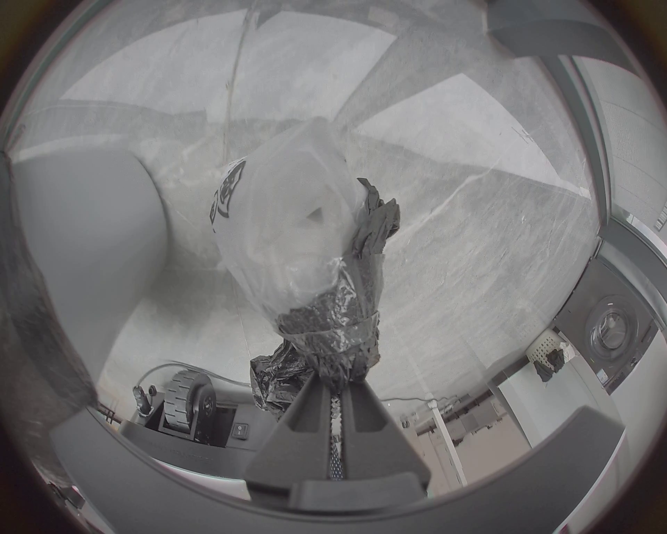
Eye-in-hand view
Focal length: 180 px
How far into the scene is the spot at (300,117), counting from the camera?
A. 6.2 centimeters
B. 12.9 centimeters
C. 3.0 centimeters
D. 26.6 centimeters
B. 12.9 centimeters
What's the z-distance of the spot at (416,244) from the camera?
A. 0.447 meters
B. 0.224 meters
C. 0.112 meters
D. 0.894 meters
B. 0.224 meters
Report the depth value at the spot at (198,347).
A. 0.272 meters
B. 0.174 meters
A. 0.272 meters
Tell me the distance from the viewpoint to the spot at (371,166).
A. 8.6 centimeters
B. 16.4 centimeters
B. 16.4 centimeters
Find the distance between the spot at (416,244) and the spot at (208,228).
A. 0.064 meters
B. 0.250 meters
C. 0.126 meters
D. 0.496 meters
B. 0.250 meters
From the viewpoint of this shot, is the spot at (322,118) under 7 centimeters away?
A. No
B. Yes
A. No
